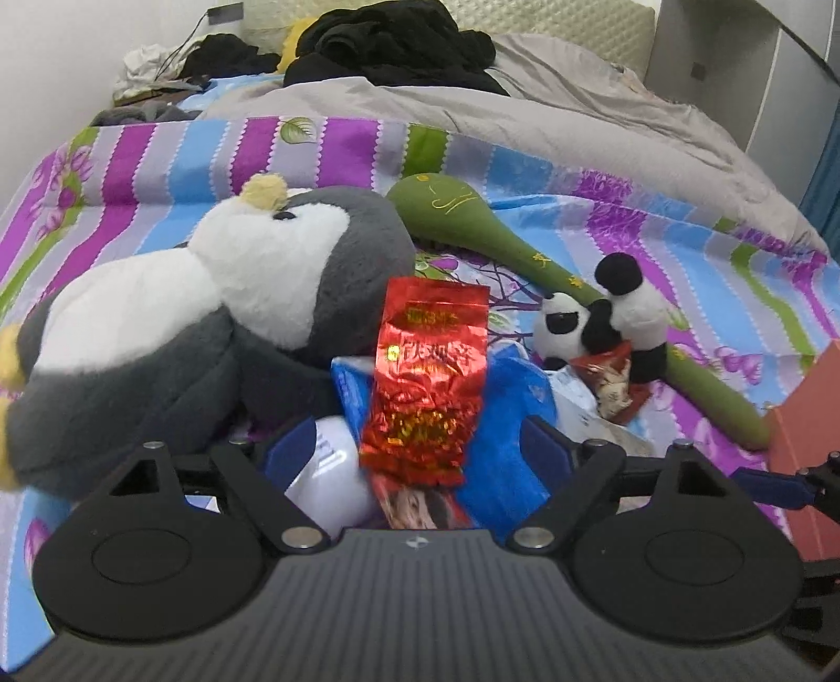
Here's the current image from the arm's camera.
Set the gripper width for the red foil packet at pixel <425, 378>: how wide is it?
Around 4.8 centimeters
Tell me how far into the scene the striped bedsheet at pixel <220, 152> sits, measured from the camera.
Around 40.4 centimeters
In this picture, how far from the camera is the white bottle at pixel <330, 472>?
Around 17.6 centimeters
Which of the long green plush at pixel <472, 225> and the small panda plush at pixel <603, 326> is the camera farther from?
The long green plush
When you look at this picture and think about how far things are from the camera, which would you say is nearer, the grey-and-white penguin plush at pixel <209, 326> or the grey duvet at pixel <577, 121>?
The grey-and-white penguin plush
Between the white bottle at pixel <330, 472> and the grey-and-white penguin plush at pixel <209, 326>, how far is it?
Around 9.9 centimeters
